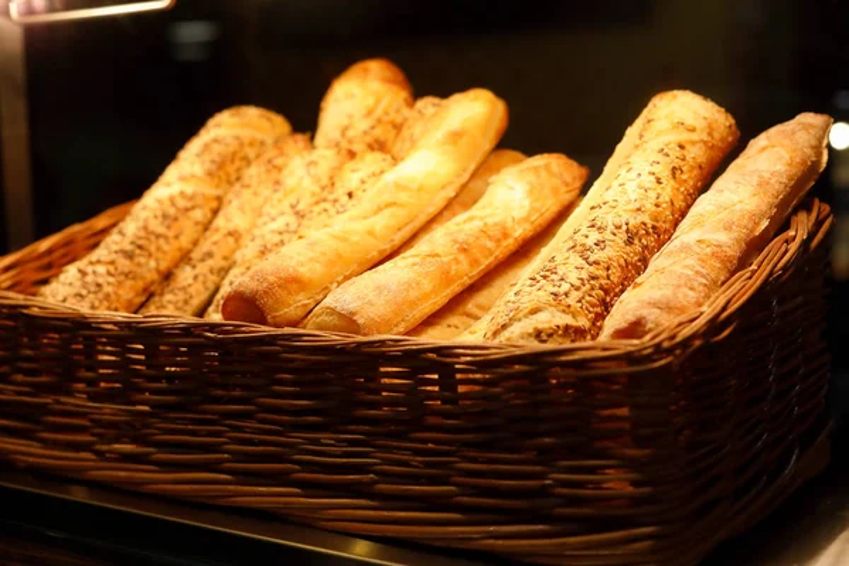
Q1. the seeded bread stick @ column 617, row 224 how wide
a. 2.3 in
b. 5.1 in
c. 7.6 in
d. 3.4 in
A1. a

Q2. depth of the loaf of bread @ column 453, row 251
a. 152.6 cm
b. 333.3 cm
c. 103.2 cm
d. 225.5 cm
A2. c

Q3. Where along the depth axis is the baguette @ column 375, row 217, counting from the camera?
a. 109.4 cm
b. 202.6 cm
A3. a

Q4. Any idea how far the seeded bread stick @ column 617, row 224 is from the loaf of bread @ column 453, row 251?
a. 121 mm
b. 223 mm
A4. a

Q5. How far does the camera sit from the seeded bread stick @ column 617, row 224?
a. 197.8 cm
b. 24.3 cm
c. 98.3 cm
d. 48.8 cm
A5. c

